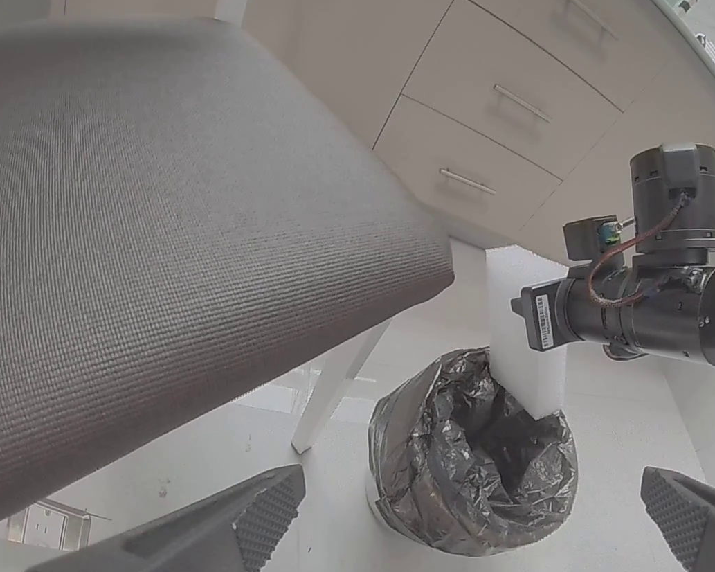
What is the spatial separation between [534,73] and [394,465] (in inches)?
28.69

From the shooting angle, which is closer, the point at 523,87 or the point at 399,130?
the point at 523,87

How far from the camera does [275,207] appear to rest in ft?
0.551

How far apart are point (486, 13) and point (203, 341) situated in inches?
27.80

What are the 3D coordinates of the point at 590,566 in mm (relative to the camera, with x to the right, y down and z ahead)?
(415, 563, 481)

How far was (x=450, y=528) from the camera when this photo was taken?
0.971 feet

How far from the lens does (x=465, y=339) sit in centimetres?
79.4

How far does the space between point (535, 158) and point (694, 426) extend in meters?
1.081

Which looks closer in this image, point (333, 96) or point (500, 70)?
point (500, 70)

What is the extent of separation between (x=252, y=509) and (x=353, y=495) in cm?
50.3

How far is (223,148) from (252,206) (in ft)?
0.154

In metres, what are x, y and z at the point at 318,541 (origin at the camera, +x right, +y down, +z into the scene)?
(-0.074, 0.352, 0.448)

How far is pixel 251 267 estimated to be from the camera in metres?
0.143

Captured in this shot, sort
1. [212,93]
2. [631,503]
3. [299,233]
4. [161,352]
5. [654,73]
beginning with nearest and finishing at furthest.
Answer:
[161,352] < [299,233] < [212,93] < [654,73] < [631,503]

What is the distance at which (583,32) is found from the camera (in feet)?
1.663

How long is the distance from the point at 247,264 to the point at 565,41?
2.416 feet

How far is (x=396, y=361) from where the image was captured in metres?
0.695

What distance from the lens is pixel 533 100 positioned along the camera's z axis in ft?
2.084

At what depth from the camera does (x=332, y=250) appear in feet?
0.535

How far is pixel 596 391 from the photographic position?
820 mm

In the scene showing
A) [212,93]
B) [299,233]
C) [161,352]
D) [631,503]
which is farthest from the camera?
[631,503]

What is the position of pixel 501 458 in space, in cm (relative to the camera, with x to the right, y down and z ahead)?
(17.9, 23.1, 41.5)

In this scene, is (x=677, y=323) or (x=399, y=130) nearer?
(x=677, y=323)
